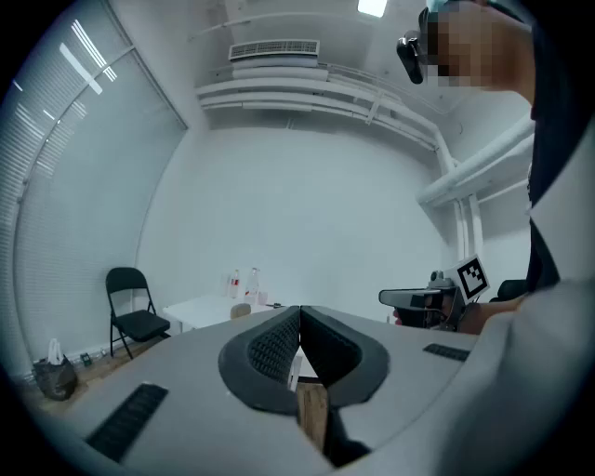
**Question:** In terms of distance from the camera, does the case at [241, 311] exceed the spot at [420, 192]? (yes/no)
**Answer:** no

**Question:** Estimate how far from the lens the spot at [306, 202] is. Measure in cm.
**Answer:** roughly 129.0 centimetres

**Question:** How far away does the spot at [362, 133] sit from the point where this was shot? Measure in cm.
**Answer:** roughly 151.3 centimetres

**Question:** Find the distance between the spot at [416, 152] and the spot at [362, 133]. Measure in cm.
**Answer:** roughly 91.7 centimetres

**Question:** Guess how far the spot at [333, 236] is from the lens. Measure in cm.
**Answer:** roughly 123.3 centimetres

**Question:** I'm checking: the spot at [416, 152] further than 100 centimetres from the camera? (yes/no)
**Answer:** yes

